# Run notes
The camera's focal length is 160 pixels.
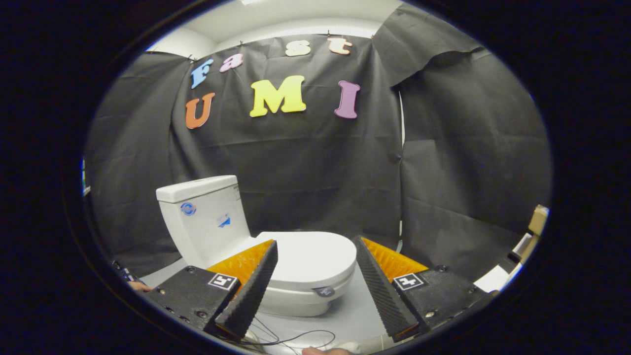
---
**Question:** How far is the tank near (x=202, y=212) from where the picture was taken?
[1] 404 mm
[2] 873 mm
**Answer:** 1

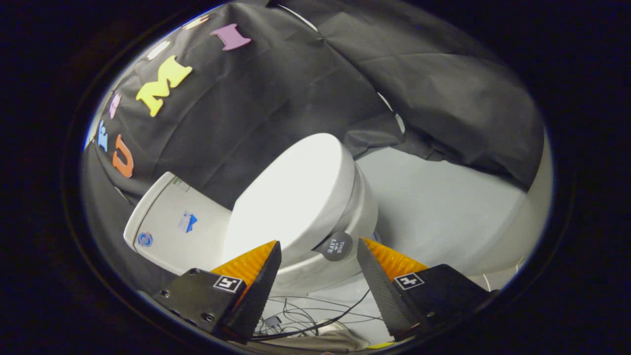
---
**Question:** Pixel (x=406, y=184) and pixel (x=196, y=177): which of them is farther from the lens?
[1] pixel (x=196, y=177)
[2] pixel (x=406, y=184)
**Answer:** 1

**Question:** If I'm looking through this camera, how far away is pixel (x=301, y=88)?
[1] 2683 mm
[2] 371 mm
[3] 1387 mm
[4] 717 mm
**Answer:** 4

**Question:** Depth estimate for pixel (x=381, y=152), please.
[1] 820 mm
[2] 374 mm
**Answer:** 1

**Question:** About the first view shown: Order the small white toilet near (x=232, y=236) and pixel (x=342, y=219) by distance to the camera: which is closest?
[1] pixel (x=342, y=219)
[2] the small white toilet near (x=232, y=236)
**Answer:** 2

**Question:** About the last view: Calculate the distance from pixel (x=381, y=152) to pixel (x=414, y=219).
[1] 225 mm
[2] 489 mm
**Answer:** 2

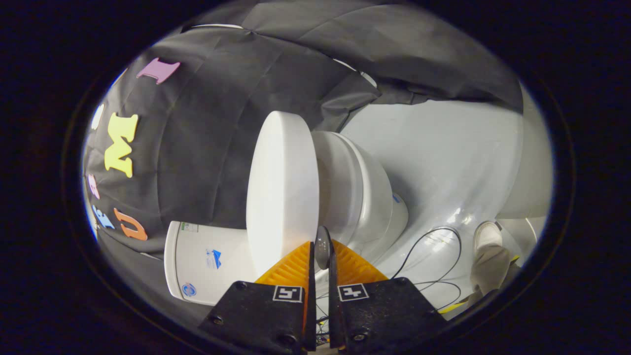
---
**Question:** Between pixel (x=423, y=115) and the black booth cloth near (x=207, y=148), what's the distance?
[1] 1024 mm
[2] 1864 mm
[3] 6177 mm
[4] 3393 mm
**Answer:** 1

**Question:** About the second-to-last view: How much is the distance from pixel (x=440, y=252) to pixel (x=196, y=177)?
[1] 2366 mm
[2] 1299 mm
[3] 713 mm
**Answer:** 2

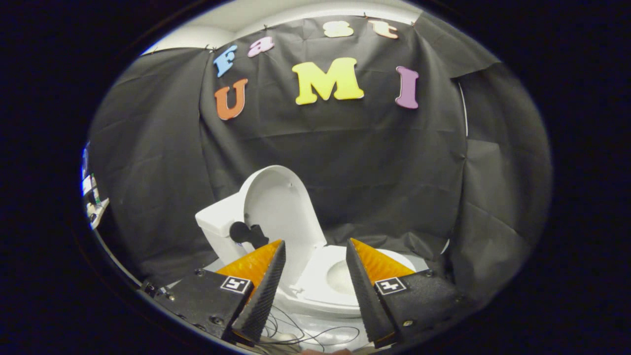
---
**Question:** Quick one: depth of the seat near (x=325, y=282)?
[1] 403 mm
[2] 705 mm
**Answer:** 1

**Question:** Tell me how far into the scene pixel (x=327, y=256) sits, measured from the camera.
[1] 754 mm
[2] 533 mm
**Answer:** 2

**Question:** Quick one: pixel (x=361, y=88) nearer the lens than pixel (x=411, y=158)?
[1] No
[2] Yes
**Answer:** 2

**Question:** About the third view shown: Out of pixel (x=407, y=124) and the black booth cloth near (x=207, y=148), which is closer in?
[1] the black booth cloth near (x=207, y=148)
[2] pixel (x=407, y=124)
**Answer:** 2

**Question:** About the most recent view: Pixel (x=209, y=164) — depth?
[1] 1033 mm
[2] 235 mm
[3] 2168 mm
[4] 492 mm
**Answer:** 1

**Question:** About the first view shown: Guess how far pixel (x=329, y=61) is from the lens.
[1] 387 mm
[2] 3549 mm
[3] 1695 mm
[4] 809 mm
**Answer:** 4

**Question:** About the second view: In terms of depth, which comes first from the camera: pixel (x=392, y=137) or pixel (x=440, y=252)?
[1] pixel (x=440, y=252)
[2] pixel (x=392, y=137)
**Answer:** 1

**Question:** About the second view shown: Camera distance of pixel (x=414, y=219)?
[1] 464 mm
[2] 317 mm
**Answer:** 1

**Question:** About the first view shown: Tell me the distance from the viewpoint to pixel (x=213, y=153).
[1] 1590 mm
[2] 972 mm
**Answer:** 2

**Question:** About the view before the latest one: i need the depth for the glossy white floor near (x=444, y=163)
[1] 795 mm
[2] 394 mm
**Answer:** 2

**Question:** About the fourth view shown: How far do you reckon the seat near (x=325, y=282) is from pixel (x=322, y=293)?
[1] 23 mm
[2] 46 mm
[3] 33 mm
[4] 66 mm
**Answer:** 2

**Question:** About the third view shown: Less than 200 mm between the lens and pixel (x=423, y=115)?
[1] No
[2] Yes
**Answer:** 1

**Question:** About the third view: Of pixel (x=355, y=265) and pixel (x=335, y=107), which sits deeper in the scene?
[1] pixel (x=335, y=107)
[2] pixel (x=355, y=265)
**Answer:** 1

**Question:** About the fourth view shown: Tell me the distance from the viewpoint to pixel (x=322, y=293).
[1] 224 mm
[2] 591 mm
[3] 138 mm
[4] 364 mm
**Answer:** 4

